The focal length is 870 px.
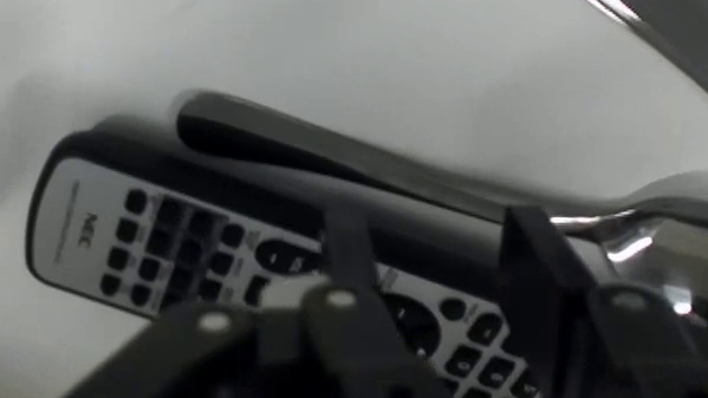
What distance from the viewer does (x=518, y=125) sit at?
21.8cm

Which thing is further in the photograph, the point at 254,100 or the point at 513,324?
the point at 254,100

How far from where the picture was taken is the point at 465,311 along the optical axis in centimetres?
21.7

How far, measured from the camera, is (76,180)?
0.667ft

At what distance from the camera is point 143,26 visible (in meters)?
0.206

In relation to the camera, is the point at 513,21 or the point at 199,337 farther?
the point at 513,21

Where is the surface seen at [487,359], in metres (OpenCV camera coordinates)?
(0.033, 0.041, 0.226)

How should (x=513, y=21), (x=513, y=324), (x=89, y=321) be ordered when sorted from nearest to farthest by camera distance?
(x=513, y=324), (x=513, y=21), (x=89, y=321)

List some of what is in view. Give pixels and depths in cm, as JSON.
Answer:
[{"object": "slim black-and-grey remote", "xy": [265, 253], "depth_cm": 20.7}]

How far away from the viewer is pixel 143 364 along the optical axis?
10.9 centimetres

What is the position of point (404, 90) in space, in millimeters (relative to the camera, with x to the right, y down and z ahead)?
(12, -27, 213)

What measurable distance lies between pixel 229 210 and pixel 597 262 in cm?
9.9

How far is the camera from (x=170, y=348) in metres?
0.112

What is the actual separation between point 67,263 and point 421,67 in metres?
0.102

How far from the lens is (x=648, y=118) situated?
215mm

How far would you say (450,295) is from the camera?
0.702 feet

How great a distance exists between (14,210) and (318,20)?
0.106 metres

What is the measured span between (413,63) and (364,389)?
0.403 ft
